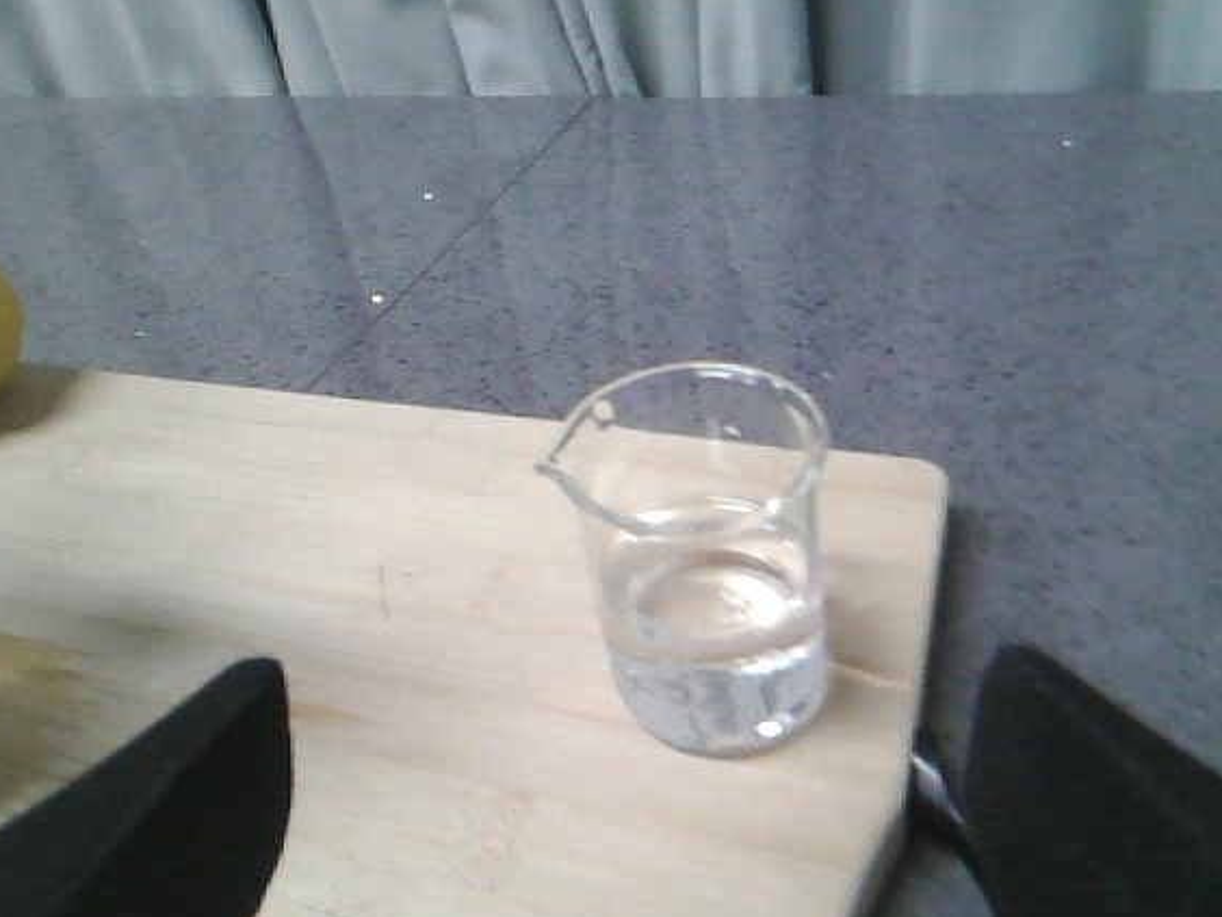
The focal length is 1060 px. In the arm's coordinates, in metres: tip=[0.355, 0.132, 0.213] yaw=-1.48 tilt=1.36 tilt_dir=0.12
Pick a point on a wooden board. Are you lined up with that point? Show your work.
Wooden board: pixel (148, 532)
Going straight down, the gripper lands: below the image
Offset right in the image ~ -0.141 m
Offset up in the image ~ 0.147 m
Image right, in the arm's axes = (cos(yaw), sin(yaw)) = (cos(-1.48), sin(-1.48)) = (0.091, -0.996)
Image up, in the arm's axes = (-sin(yaw), cos(yaw)) = (0.996, 0.091)
Move = offset right * image right + offset up * image up = -0.141 * (0.091, -0.996) + 0.147 * (0.996, 0.091) = (0.134, 0.154) m
Target = tip + move = (0.355, 0.132) + (0.134, 0.154) = (0.489, 0.286) m
Length of the move = sqrt(0.134**2 + 0.154**2) = 0.204 m
Lined up (within 0.02 m)? 0.204 >= 0.02, so no
